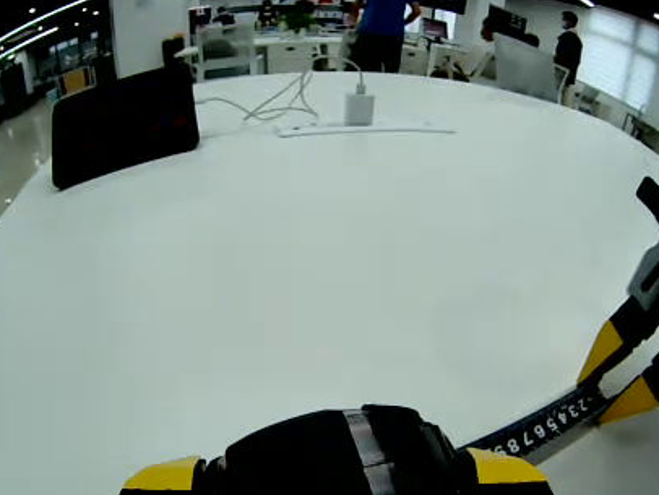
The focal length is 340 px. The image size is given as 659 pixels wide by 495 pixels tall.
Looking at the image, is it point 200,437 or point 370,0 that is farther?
point 370,0

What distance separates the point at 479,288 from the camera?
0.806 feet

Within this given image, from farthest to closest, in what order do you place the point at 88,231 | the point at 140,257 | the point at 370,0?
the point at 370,0
the point at 88,231
the point at 140,257

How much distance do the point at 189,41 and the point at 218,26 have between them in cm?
281.3

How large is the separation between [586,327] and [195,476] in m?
0.279

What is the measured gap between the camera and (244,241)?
0.926 ft

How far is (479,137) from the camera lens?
558mm

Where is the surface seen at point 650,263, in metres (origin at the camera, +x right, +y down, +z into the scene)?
(0.193, 0.002, 0.142)

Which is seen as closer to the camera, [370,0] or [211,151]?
[211,151]

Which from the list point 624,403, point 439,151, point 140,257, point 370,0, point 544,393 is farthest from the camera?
point 370,0

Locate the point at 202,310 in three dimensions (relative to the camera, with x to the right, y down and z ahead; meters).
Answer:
(-0.087, 0.041, 0.220)

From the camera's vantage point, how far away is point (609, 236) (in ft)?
1.083

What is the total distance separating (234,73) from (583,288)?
117.26 inches

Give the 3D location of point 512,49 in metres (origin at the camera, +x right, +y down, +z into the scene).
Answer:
(0.783, -0.919, 1.206)

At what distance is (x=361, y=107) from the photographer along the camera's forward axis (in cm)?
50.8

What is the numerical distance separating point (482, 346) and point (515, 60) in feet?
5.081

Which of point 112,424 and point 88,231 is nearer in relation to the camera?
point 112,424

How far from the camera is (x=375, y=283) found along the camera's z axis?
24.6cm

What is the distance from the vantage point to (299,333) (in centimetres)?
20.8

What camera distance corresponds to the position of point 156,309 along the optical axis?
220 mm

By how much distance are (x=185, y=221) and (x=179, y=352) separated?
0.151 meters

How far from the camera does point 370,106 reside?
1.663 ft

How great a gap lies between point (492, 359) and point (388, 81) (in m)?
0.909
